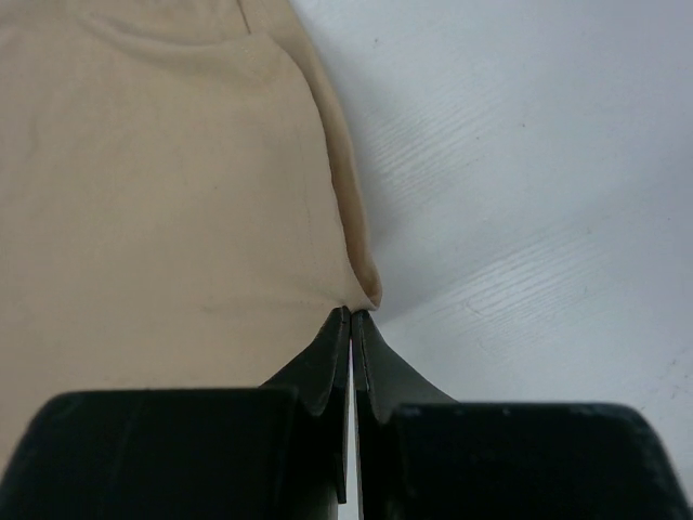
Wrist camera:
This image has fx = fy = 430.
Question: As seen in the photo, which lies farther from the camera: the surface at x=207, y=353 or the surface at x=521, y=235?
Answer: surface at x=207, y=353

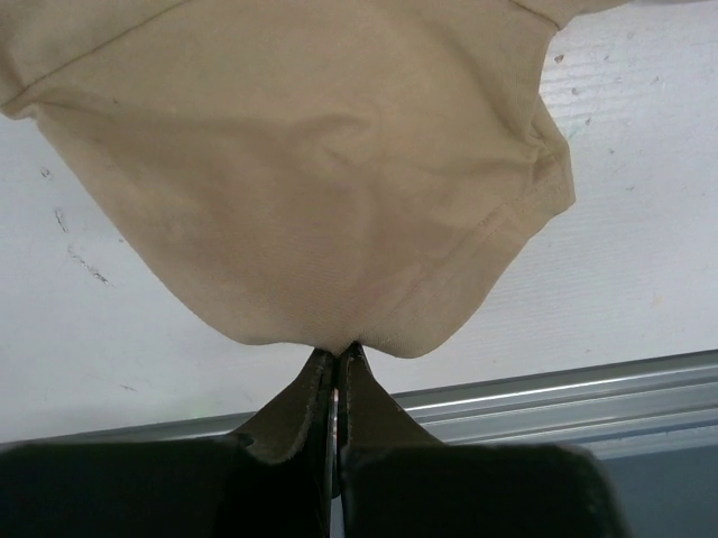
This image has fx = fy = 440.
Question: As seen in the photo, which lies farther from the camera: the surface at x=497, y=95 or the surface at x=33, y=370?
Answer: surface at x=33, y=370

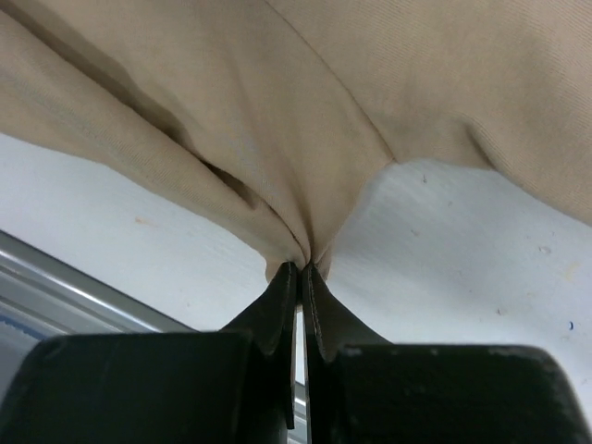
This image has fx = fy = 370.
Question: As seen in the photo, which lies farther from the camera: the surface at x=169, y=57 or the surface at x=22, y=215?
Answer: surface at x=22, y=215

